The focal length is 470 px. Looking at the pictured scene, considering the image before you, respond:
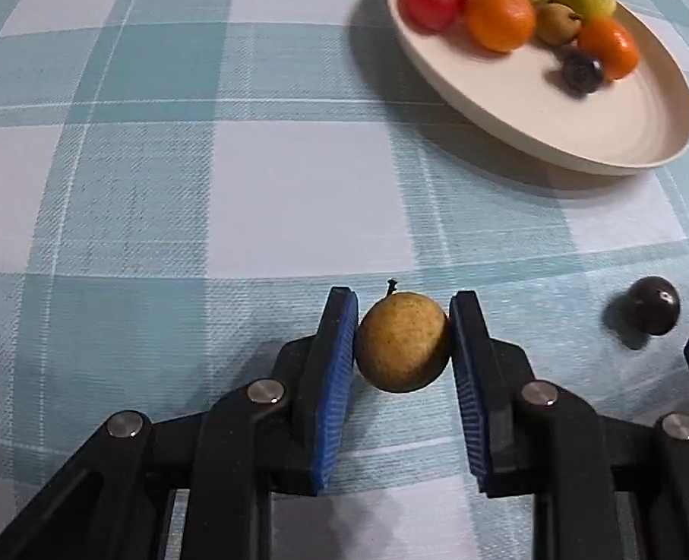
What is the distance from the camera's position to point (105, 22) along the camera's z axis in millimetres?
206

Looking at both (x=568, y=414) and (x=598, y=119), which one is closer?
(x=568, y=414)

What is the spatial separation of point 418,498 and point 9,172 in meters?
0.204

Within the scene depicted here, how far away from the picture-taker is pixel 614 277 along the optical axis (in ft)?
0.596

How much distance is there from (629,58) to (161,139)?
10.03 inches

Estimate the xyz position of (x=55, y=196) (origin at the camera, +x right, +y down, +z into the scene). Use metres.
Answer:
(-0.120, -0.027, 0.163)

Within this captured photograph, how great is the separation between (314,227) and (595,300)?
0.389 ft

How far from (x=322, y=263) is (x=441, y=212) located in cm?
5.4

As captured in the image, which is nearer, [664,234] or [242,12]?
[664,234]

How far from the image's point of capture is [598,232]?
19.0cm

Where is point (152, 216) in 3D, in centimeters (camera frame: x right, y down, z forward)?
(-7.4, -2.1, 16.7)

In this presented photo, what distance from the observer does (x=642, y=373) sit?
0.164 m

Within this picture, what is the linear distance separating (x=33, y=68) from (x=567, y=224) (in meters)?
0.277

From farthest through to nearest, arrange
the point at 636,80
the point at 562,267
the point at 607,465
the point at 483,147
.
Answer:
1. the point at 636,80
2. the point at 483,147
3. the point at 562,267
4. the point at 607,465

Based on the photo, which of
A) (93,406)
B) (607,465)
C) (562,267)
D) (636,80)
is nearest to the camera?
(607,465)

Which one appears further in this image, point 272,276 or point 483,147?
point 483,147

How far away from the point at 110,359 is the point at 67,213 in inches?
2.44

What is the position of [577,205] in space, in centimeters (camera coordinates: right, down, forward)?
(10.7, -3.1, 19.6)

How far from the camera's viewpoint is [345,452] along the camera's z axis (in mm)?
143

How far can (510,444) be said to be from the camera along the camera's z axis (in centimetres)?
7.6

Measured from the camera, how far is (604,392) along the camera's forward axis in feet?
0.523

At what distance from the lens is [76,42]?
0.198 metres

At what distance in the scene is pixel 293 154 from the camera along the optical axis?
7.35 inches
